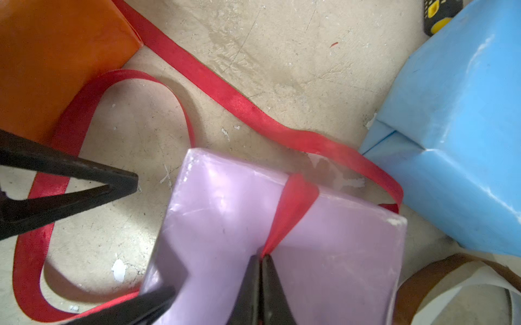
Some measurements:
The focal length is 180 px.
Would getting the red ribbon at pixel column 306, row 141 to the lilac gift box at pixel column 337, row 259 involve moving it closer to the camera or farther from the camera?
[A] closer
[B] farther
A
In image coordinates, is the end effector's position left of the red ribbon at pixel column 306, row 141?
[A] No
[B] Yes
B
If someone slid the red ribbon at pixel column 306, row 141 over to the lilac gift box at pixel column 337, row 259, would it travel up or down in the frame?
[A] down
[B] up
A
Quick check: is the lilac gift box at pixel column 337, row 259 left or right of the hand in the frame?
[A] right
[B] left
A
